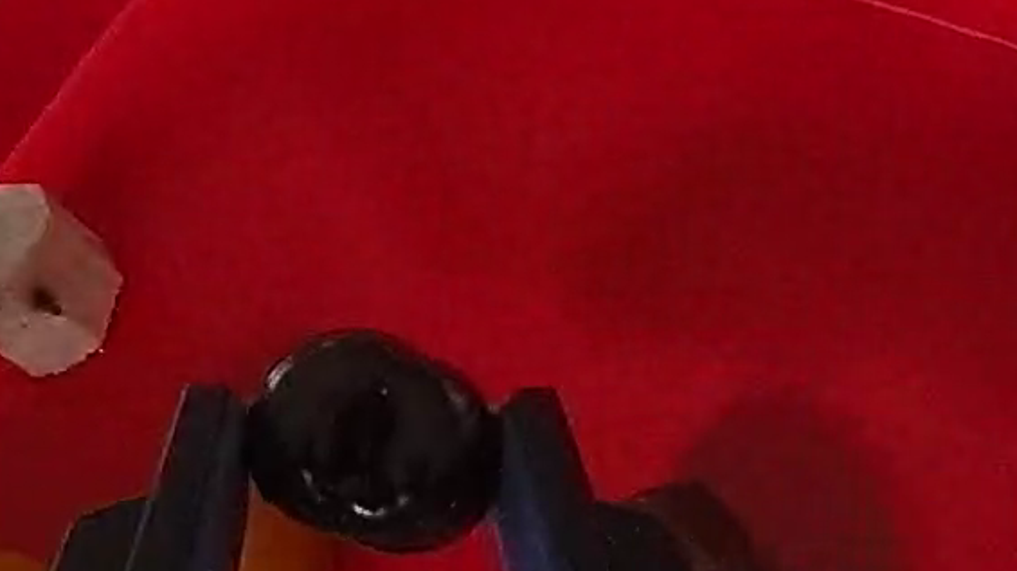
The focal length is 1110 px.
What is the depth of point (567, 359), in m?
0.167
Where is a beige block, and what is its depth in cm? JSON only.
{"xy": [11, 265], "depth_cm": 19.9}
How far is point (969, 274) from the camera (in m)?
0.144
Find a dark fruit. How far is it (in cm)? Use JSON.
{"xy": [371, 444], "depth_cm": 11.1}
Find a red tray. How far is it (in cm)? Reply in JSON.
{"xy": [841, 175], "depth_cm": 16.2}
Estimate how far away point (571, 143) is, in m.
0.189
